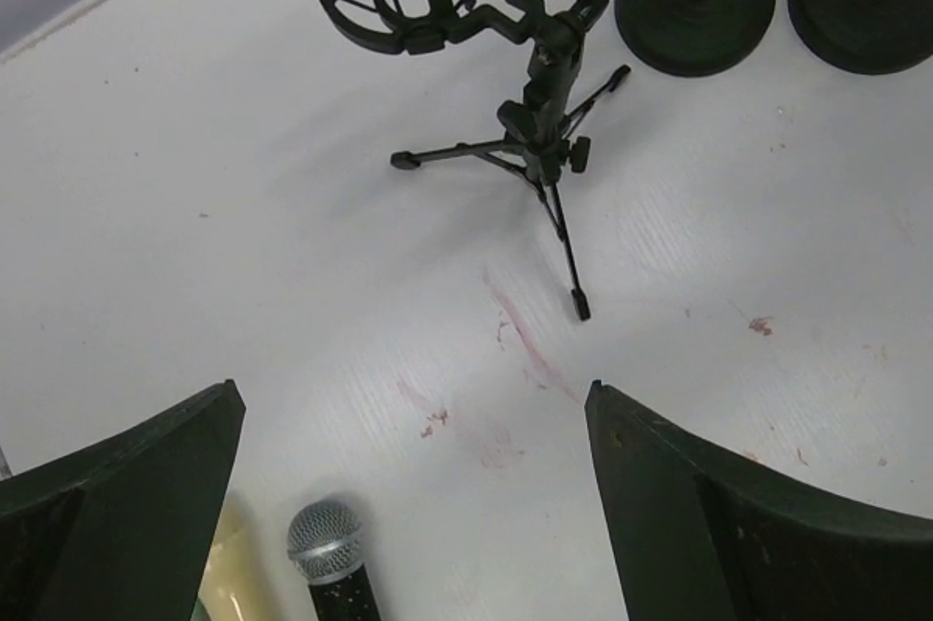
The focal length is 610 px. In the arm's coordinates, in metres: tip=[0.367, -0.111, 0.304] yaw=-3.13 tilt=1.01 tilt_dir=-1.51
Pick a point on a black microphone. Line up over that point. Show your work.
Black microphone: pixel (326, 531)
Where the gripper would land: (464, 402)
Error right in the image ≈ -0.088 m
Error up in the image ≈ -0.082 m
Image right, in the arm's axes = (cos(yaw), sin(yaw)) = (cos(-3.13), sin(-3.13)) = (-1.000, -0.012)
Image up, in the arm's axes = (-sin(yaw), cos(yaw)) = (0.012, -1.000)
Move = error right · image right + error up · image up = -0.088 · (-1.000, -0.012) + (-0.082) · (0.012, -1.000) = (0.087, 0.083) m
Goal = tip + move = (0.367, -0.111) + (0.087, 0.083) = (0.454, -0.028) m
Length of the move = √(0.087² + 0.083²) = 0.120 m
Lined up before moving (within 0.02 m)? 0.120 ≥ 0.02, so no
